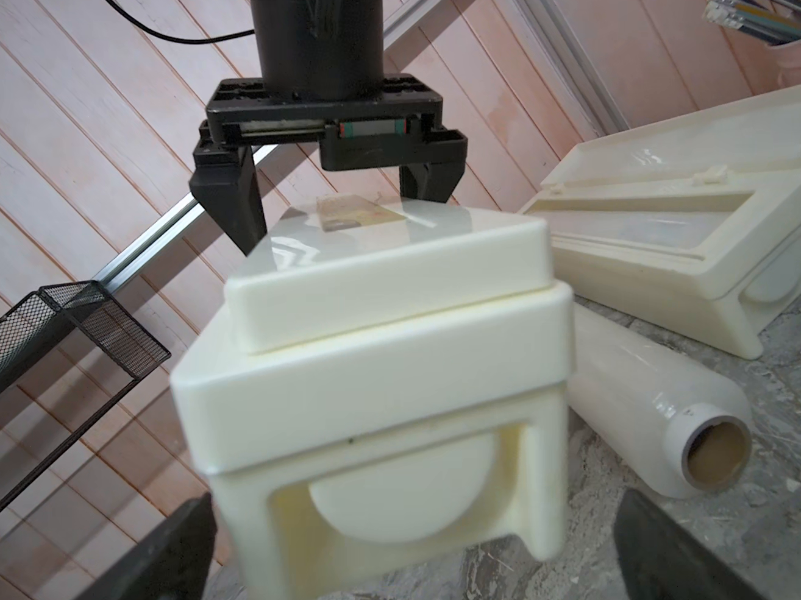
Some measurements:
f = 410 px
From the jaws, how far left or right is the plastic wrap roll? (in m) Leave out the unit. Use signs: + is right.
Answer: 0.13
Distance of the plastic wrap roll from the lens? (in m) Leave out the unit.
Answer: 0.21
